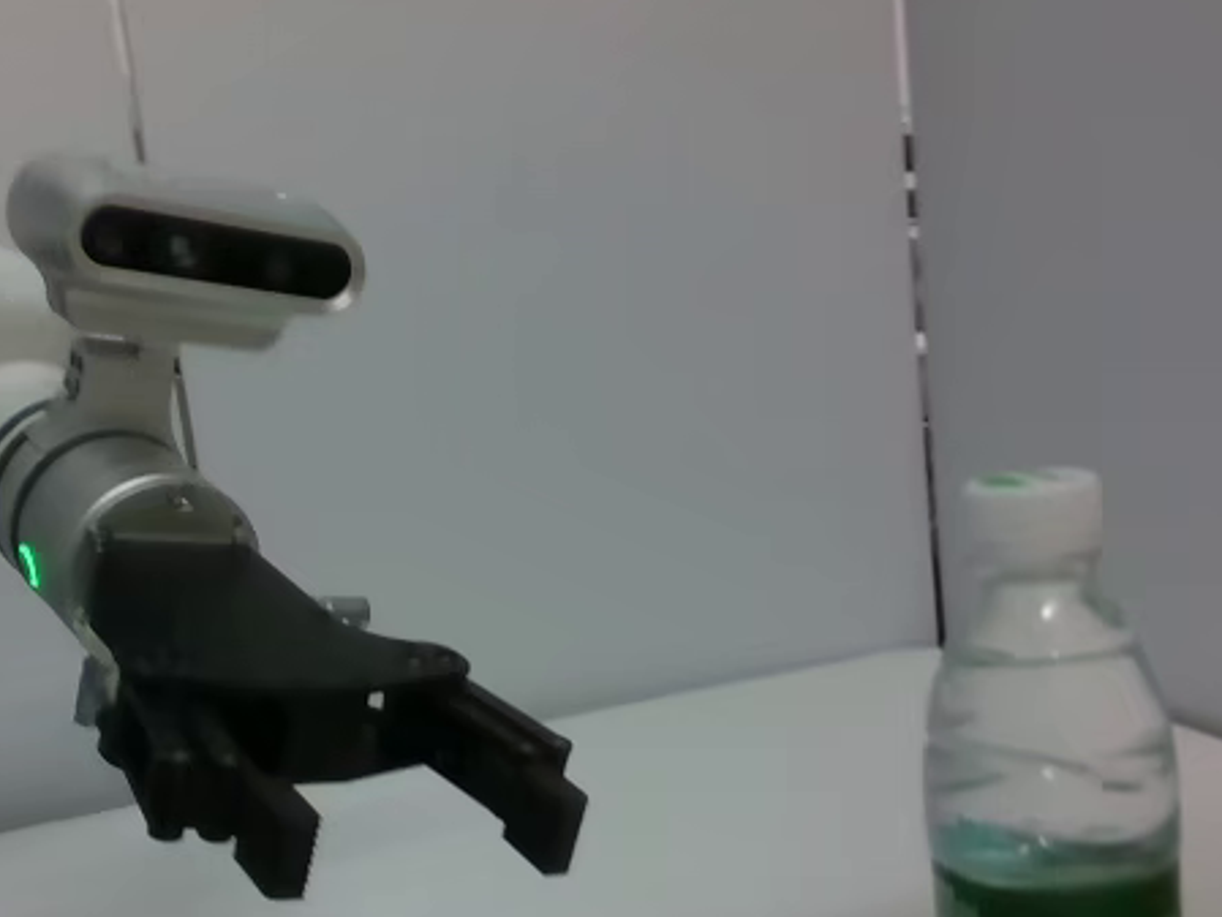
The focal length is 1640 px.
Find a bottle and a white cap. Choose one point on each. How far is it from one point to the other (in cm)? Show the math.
Bottle: pixel (1049, 733), depth ≈ 38.9 cm
White cap: pixel (1038, 515), depth ≈ 38.8 cm
Gap in the image plane ≈ 5.1 cm
Depth gap = 38.9 - 38.8 = 0.1 cm
Distance = sqrt(gap in the image plane^2 + depth gap^2) = sqrt(5.1^2 + 0.1^2) = 5.1 cm
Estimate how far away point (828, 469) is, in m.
0.90
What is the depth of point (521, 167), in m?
0.83
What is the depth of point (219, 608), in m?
0.41
